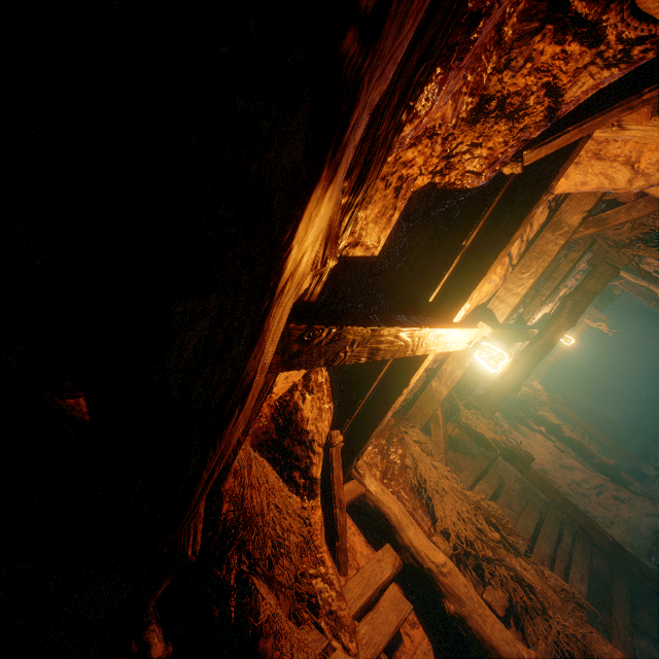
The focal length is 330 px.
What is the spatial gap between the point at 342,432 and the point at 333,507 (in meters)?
0.68

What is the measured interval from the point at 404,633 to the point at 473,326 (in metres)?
2.99

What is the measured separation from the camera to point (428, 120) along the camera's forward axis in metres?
1.79

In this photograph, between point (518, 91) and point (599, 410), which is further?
point (599, 410)

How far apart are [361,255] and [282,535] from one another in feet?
5.93

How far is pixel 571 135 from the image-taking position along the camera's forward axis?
2010 mm

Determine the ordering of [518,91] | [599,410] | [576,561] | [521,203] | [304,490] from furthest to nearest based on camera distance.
1. [599,410]
2. [576,561]
3. [304,490]
4. [521,203]
5. [518,91]

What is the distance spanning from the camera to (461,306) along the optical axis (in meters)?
2.84

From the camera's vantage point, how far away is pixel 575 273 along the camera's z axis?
809 centimetres

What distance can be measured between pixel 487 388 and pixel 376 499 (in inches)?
159

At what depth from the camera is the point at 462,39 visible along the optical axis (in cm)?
127

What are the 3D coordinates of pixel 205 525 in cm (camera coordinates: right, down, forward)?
(-83, 132, 221)

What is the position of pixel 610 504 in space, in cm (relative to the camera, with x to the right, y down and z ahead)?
(650, 404, 763)

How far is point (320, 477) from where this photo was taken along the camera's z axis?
3164 millimetres

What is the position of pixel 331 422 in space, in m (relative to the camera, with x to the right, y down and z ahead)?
(0.01, 0.90, 3.19)

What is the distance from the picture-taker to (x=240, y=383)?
2.51ft

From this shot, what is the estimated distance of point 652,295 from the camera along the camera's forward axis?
943cm

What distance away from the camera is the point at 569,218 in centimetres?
373

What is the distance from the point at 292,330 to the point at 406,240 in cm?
158

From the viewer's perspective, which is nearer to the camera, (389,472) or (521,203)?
(521,203)

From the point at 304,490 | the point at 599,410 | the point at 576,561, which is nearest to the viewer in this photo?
the point at 304,490

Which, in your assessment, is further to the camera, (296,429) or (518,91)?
(296,429)

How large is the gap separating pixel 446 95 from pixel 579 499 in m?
9.13
